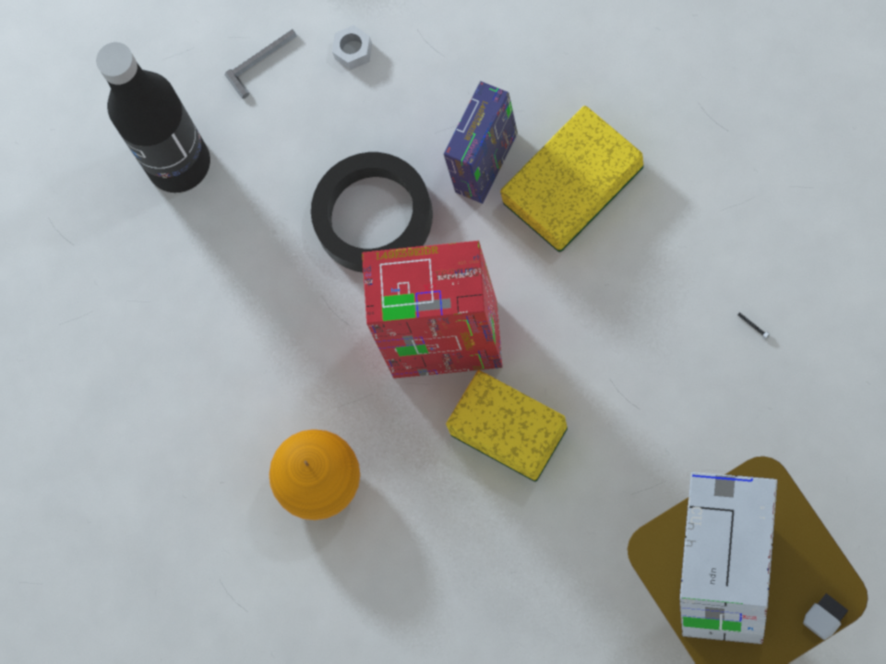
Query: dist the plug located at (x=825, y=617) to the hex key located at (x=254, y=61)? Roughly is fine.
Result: About 0.7 metres apart.
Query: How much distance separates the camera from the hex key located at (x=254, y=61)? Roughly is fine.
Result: Estimated at 2.1 metres.
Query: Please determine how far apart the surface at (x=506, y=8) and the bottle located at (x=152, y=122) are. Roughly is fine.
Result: They're about 0.4 metres apart.
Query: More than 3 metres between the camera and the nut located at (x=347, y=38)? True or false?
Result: False.
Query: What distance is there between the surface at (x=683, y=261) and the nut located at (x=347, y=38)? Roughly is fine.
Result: I'd say 0.4 metres.
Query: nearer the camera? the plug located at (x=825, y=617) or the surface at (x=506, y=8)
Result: Going with the plug located at (x=825, y=617).
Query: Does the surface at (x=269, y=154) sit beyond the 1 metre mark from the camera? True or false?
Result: True.
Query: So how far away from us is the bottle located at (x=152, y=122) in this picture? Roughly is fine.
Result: About 1.9 metres from the camera.
